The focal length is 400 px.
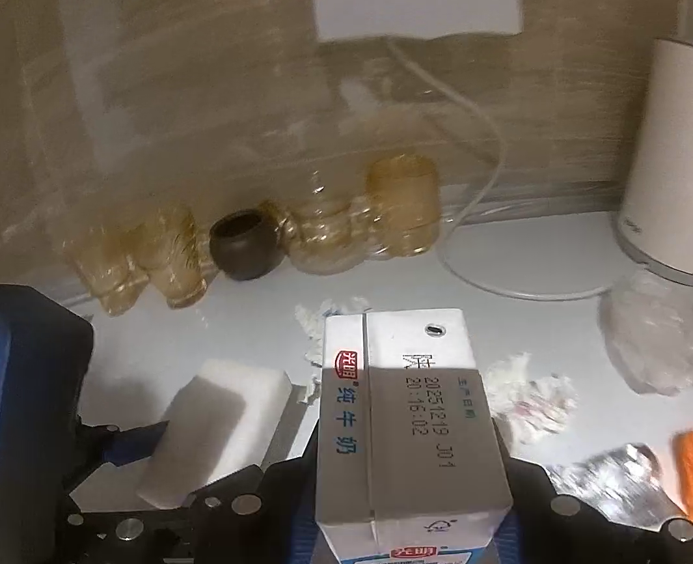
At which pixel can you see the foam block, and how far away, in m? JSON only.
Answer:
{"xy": [217, 428], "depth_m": 0.194}

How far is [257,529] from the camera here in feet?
0.23

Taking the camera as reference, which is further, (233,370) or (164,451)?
(233,370)

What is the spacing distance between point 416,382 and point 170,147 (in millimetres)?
390

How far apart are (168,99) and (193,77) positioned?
3.5 centimetres

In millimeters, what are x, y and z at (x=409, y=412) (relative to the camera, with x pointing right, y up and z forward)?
(15, -32, 94)

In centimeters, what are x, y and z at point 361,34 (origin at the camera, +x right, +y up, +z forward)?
(0.5, 21.3, 29.9)

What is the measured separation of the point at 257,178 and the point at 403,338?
1.140 ft

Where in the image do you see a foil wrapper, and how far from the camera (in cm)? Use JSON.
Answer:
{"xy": [613, 479], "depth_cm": 17.6}

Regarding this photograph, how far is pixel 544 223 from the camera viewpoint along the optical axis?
0.44m

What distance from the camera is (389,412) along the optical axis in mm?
95

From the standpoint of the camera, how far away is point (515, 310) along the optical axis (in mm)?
326

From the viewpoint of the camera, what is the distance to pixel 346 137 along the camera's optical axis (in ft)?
1.32

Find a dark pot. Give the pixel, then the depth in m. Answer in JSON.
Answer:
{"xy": [243, 245], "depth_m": 0.391}

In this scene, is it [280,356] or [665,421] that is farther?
[280,356]

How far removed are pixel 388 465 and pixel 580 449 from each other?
0.20m

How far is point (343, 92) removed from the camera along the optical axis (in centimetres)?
37.3

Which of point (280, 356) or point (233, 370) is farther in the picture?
point (280, 356)

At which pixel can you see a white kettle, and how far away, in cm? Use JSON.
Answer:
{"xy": [692, 160], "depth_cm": 26.1}

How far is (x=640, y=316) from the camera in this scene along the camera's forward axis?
23.9cm

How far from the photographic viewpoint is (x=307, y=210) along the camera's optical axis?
39.5 cm
